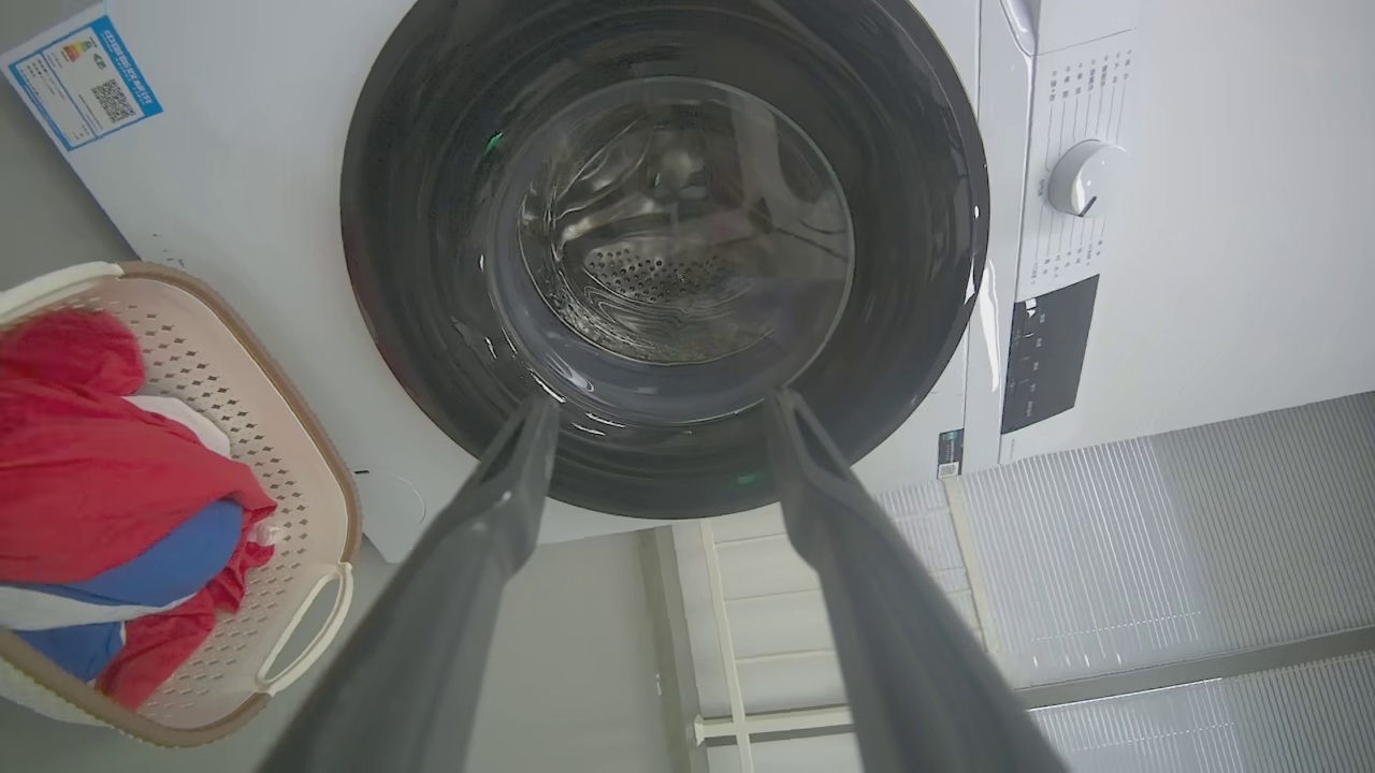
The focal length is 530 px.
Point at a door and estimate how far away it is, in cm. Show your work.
Pixel: (407, 215)
Edges: (347, 259), (984, 259)
Span in the image = 984 - 347 = 637 px
Actual span ≈ 49.1 cm
Distance = focal length * actual span / span in the image = 530 * 49.1 / 637 = 40.9 cm
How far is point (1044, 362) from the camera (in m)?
0.511
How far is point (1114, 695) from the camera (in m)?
1.451
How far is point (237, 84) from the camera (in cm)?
36.4
